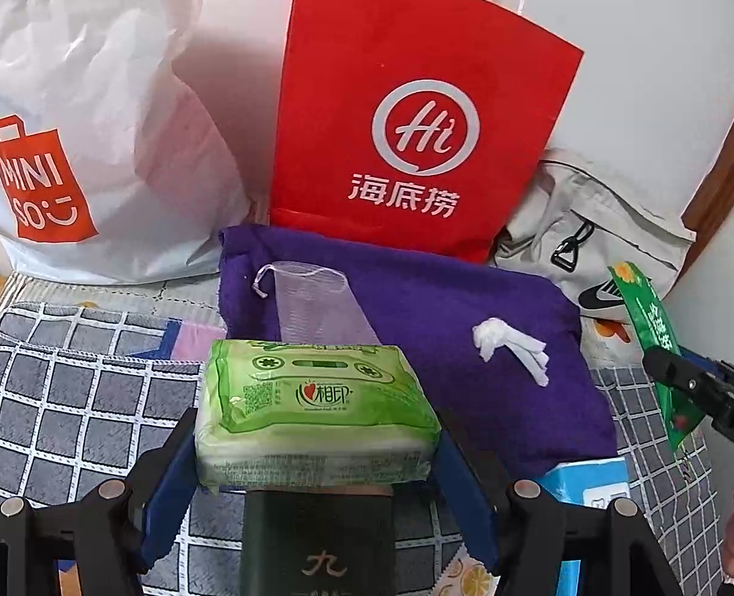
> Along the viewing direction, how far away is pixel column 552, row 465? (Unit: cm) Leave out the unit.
24.4
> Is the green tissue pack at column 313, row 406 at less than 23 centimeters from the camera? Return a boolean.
true
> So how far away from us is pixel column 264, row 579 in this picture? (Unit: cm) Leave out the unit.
13.2
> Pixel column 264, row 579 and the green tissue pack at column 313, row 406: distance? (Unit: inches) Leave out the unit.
4.3
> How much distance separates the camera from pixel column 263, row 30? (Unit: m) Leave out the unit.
0.278
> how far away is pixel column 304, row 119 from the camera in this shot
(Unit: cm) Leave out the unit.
25.7
